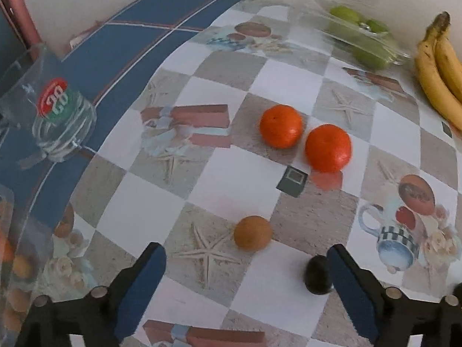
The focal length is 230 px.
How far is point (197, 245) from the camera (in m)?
0.166
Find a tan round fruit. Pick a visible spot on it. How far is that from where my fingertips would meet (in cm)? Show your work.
Where the fingertips would meet: pixel (243, 241), depth ~ 13.1 cm
Tan round fruit: pixel (253, 232), depth ~ 14.9 cm
Ahead = object depth - fingertip depth = 14.9 - 13.1 = 1.8 cm
Right of the fingertips ~ 0.7 cm
Down from the fingertips ~ -0.1 cm
Total distance = sqrt(ahead**2 + right**2 + down**2) = sqrt(1.8**2 + 0.7**2 + (-0.1)**2) = 1.9 cm
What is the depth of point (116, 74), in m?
0.245
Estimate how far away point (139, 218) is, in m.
0.173
